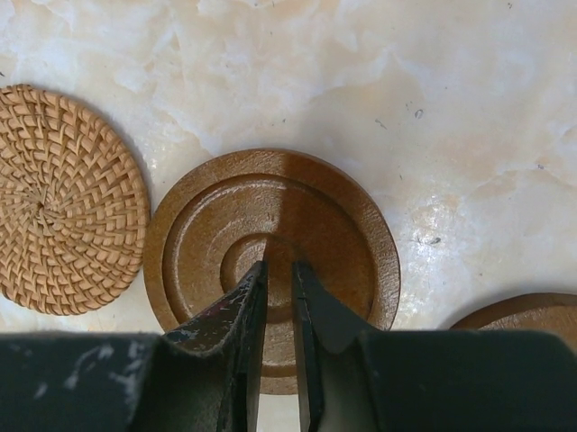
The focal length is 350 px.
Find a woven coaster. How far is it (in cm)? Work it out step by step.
Position in the image: (75, 211)
Endpoints: (74, 102), (74, 313)
Size in pixels = 313 - 102 = 211 px
Physical size: about 10.0 cm
Distance from the camera = focal length * physical size / size in pixels = 350 * 10.0 / 211 = 16.6 cm
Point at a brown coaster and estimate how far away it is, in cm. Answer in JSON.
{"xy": [277, 206], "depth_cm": 14.4}
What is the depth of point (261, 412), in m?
0.18
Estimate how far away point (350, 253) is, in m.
0.14
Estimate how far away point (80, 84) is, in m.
0.15
